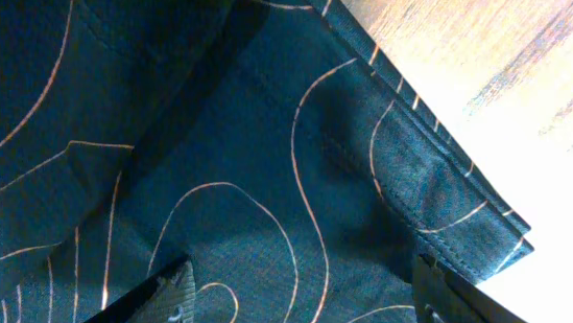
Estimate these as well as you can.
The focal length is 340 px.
sensor-to-pixel (268,140) distance - 86mm.
distance from camera to pixel (347,237) - 99mm.
pixel (420,306) camera distance - 86mm.
pixel (163,152) depth - 85mm.
camera depth of pixel (458,33) - 80mm.
distance from pixel (347,237) to pixel (458,33) - 61mm.
